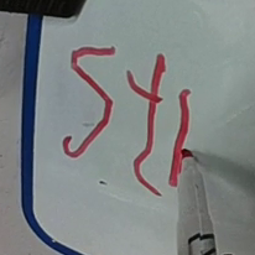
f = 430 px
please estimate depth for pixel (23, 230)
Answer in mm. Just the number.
234
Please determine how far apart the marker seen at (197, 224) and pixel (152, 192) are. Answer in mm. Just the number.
53
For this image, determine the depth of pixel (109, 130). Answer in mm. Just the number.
157
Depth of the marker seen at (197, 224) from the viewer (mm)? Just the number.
112
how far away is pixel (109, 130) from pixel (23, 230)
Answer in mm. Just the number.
109
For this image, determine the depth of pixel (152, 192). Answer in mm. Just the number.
164
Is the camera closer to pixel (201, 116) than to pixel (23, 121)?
yes
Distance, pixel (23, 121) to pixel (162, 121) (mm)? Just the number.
63
